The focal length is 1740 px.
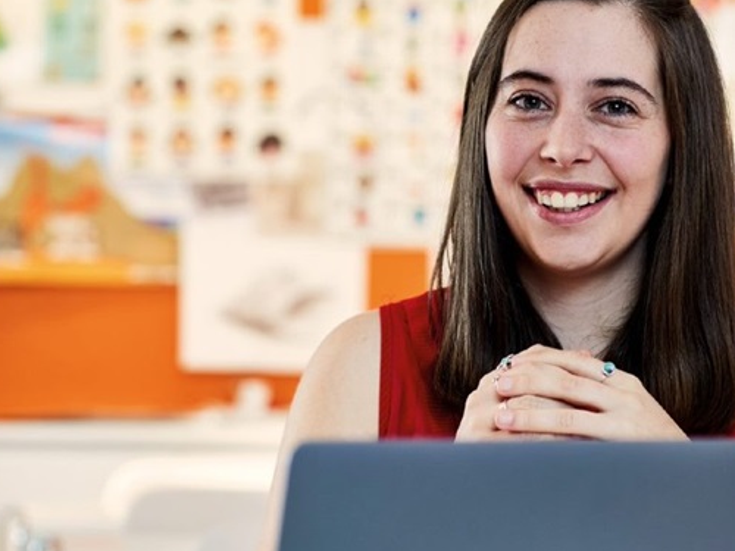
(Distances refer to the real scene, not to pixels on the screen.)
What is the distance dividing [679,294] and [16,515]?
6.59ft

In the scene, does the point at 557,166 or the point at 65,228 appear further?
the point at 65,228

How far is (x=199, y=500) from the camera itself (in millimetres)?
3178

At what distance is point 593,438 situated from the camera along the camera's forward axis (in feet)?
4.69

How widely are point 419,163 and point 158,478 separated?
2.28 m

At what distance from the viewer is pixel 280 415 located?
5.26 meters

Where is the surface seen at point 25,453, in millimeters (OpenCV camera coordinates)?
(-958, 499, 4911)

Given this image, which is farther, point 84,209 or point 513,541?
point 84,209

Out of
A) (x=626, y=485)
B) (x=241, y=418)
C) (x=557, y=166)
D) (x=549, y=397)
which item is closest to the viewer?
(x=626, y=485)

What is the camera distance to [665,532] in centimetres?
108

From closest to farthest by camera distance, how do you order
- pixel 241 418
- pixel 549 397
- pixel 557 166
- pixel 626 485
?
pixel 626 485 → pixel 549 397 → pixel 557 166 → pixel 241 418

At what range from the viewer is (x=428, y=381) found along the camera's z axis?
1.90 m

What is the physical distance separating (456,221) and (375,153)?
3.68 meters

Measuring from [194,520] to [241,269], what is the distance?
2.33m

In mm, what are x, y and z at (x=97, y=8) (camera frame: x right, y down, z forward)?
(-848, -841, 5482)

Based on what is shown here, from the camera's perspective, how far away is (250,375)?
5.45 metres

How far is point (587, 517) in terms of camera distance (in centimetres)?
107

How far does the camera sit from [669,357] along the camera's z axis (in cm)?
182

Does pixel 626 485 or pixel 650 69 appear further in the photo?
pixel 650 69

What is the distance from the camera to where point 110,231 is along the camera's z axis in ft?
17.9

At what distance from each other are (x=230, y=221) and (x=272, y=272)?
0.69ft

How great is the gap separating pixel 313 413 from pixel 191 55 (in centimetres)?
385

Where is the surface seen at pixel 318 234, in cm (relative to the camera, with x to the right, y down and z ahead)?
(-16, -13, 555)
